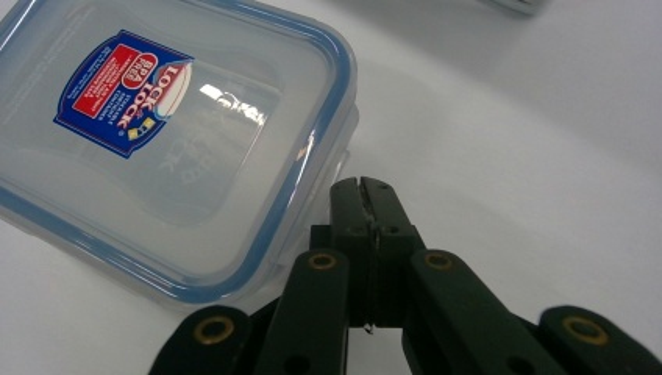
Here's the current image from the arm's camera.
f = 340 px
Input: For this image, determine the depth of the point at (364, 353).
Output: 12.5 cm.
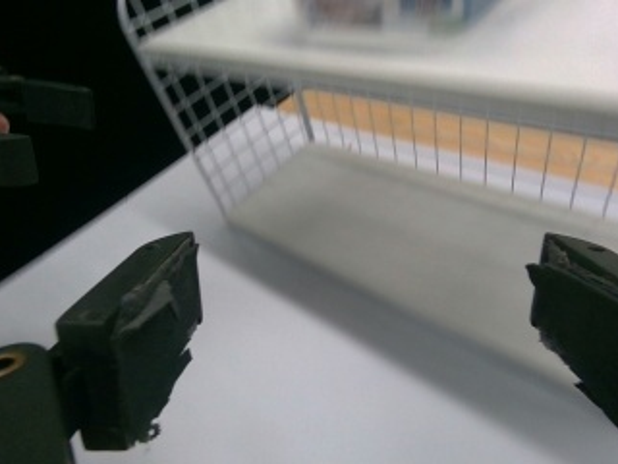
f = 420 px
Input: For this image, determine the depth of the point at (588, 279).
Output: 7.6 cm.
